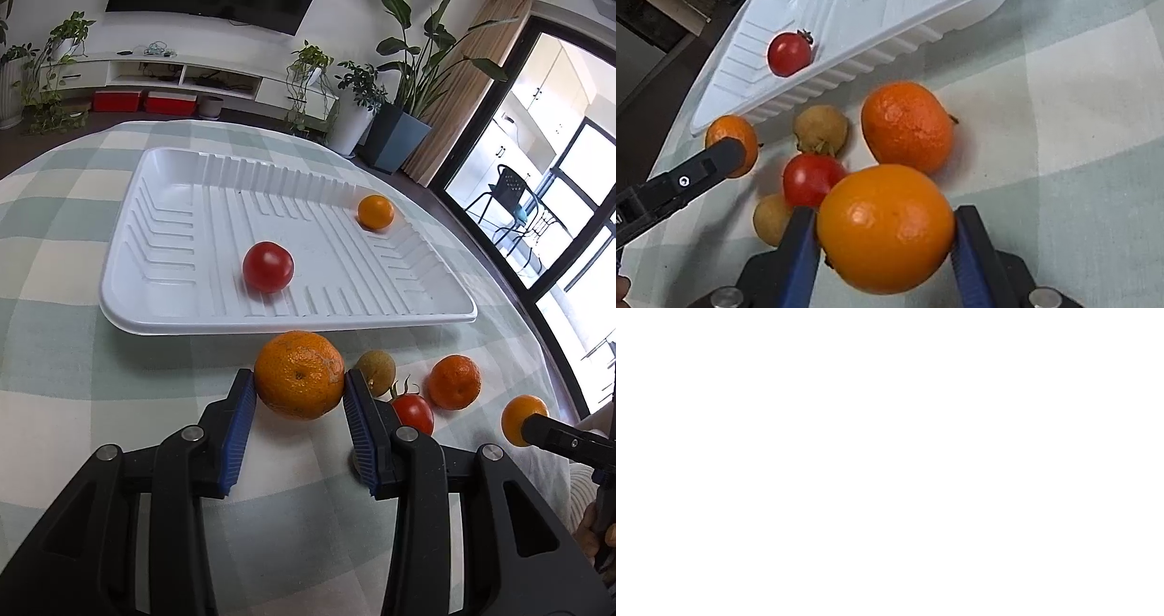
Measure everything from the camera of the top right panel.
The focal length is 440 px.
Q: Estimate the smooth round orange at (885,230)'s real width, not how big it looks in the image.
[A] 0.03 metres
[B] 0.01 metres
[C] 0.07 metres
[D] 0.02 metres
A: [A]
